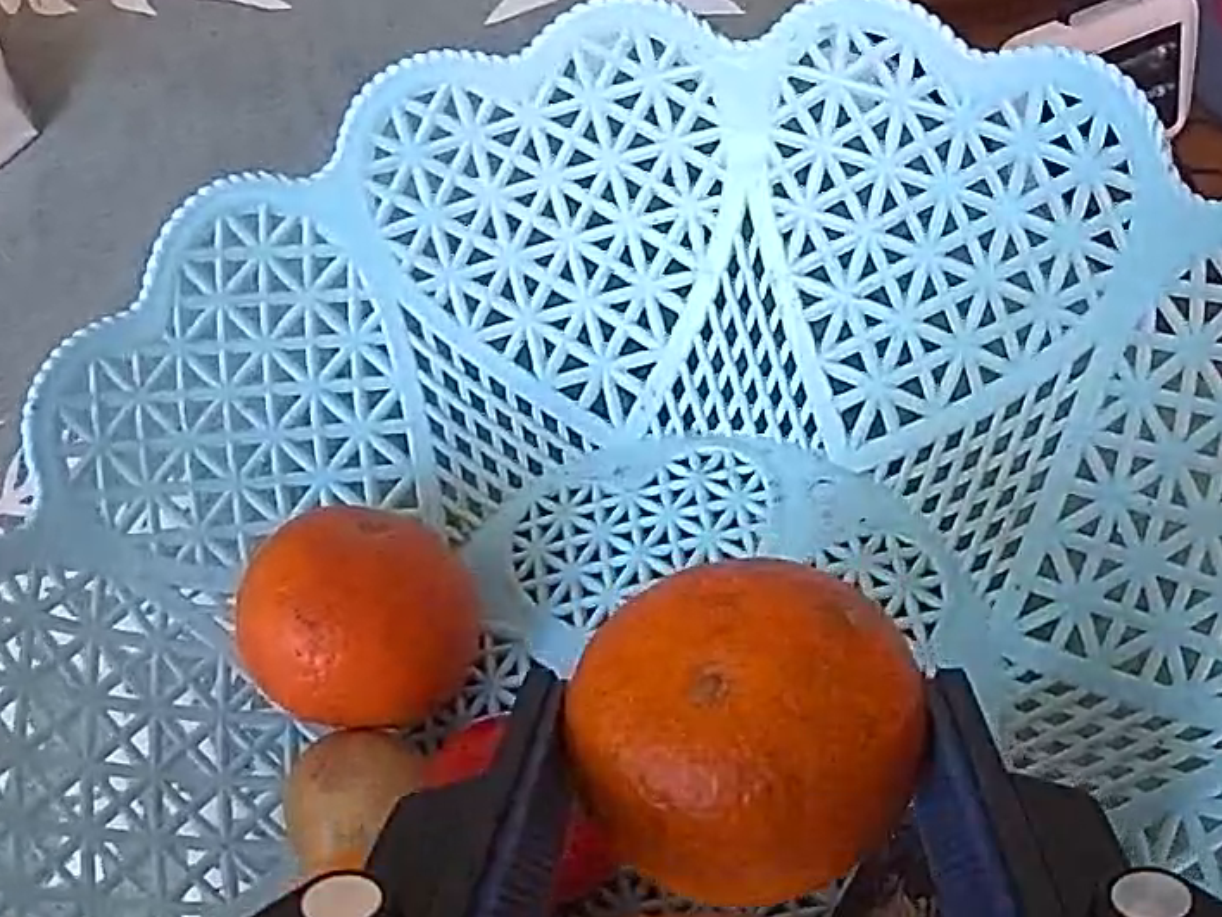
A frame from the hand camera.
Check whether the width of the orange @ (744,731) is under 0.9 in. Answer in JSON.
Answer:
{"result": false}
Tell me how far into the scene the blue basket @ (1181,429) sits, measured from the camera. Report lengths in inches. Round it. Answer in JSON.
Answer:
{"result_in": 6}
